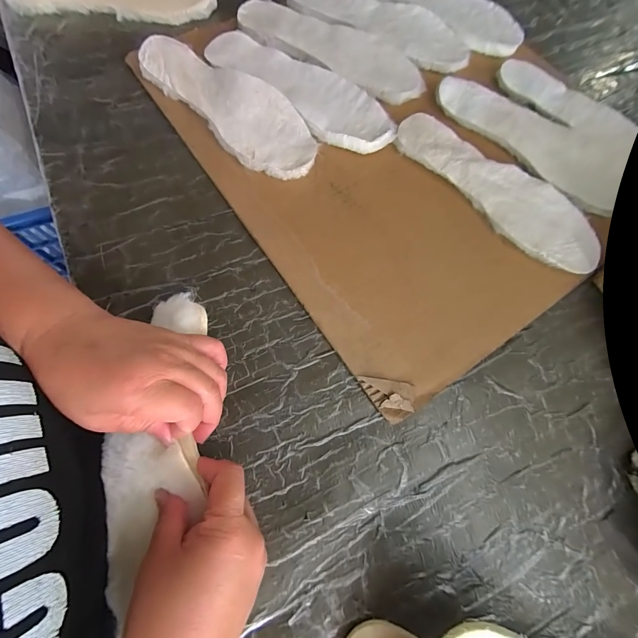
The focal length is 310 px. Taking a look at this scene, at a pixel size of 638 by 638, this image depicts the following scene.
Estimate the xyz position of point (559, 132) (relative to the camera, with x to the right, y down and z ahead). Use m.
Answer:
(0.320, -0.247, 0.417)

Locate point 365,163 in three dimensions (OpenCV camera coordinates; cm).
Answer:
(5.9, -19.6, 39.7)

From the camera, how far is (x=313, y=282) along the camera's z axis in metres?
0.34

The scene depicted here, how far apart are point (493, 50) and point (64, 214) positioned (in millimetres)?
627

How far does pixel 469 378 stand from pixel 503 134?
0.33m

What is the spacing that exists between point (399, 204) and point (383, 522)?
1.103 ft

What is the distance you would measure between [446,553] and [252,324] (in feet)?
0.89

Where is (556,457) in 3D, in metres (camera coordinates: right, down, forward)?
(0.228, 0.133, 0.302)

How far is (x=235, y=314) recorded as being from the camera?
0.33 metres

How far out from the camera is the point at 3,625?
0.459 ft

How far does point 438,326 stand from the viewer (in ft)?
1.11

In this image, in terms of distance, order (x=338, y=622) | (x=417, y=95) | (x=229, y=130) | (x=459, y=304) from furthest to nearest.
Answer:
1. (x=417, y=95)
2. (x=229, y=130)
3. (x=459, y=304)
4. (x=338, y=622)

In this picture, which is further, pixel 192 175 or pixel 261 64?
pixel 261 64

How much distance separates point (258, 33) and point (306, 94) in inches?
5.36

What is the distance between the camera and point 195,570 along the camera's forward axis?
0.574 ft

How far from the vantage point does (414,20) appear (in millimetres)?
466

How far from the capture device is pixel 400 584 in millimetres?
259

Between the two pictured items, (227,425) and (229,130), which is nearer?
(227,425)

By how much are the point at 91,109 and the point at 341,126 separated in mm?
325

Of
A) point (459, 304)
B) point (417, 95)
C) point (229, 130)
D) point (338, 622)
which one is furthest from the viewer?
point (417, 95)

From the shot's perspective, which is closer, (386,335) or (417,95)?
(386,335)

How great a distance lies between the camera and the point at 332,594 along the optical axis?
254 millimetres

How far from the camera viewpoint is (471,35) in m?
0.46
